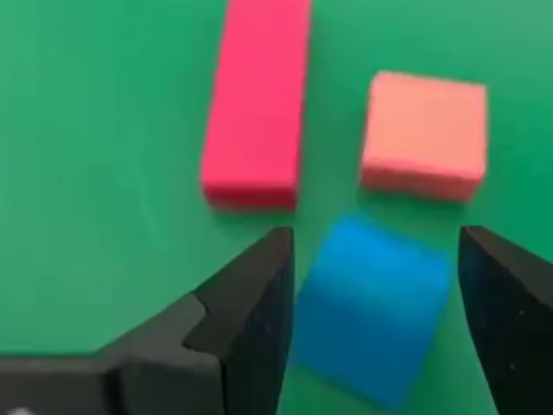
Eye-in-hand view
- the blue block from fingertips, gripper axes: 1 mm left / 15 mm down / 1 mm forward
